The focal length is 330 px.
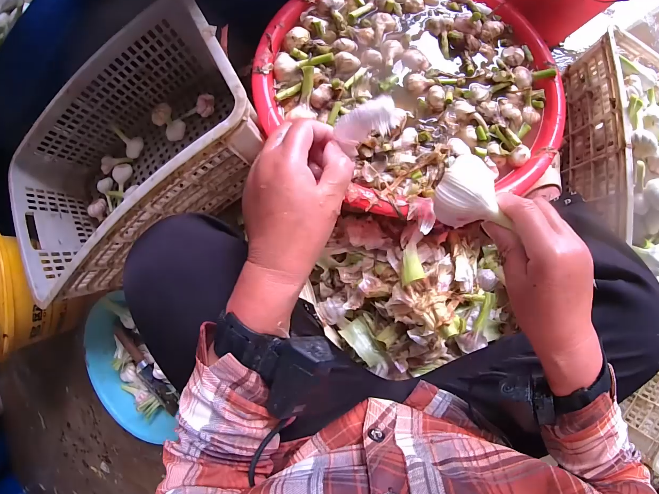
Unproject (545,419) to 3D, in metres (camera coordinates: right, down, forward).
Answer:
(0.175, 0.146, 0.204)

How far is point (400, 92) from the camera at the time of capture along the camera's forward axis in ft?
1.78

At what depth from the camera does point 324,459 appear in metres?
0.23

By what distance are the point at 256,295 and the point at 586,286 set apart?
0.25 meters

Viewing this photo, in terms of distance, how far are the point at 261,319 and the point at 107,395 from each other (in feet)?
2.39

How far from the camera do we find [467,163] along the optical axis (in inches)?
9.22

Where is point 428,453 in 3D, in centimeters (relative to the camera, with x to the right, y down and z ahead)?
(7.0, 15.9, 20.9)

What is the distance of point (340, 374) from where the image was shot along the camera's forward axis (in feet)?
1.20

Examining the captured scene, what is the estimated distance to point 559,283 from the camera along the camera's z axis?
0.19 metres

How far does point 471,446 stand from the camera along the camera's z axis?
19.9 cm

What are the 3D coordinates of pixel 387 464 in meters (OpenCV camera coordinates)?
(0.034, 0.153, 0.193)

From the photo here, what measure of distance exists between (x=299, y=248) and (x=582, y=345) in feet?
0.75

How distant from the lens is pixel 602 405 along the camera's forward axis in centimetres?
17.4

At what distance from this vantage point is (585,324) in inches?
7.54

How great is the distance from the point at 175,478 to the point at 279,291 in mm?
184

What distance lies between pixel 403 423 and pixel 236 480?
0.509ft

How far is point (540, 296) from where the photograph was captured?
197 millimetres

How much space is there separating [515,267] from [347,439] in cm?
20.8
